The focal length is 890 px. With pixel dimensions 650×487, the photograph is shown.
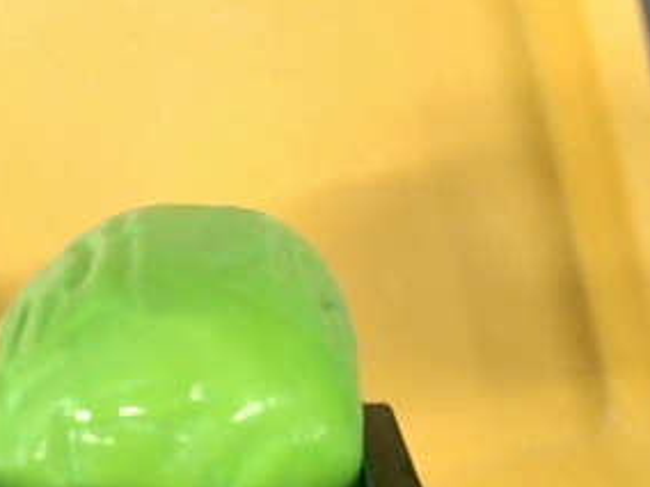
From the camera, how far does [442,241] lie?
11.33 inches

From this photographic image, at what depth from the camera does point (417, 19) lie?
0.882 ft

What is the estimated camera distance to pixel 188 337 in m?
0.12

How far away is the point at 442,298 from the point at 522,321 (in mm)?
27

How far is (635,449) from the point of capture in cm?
29.4

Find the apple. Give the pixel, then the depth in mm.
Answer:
(165, 442), 119 mm

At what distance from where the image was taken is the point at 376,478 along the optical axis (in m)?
0.14

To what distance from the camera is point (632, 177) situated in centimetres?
26.6

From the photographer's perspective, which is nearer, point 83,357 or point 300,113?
point 83,357

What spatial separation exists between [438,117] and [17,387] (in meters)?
0.18

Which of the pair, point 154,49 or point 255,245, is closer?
point 255,245

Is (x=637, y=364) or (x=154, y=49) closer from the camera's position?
(x=154, y=49)

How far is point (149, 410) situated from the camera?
119 mm

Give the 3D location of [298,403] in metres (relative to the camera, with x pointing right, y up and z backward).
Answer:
(-0.004, -0.022, -0.126)

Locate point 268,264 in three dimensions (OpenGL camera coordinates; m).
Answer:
(-0.009, -0.003, -0.140)

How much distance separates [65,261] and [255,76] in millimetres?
141

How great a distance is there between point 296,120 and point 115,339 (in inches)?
6.29

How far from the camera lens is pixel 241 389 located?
0.403 feet

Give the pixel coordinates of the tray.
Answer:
(394,5)
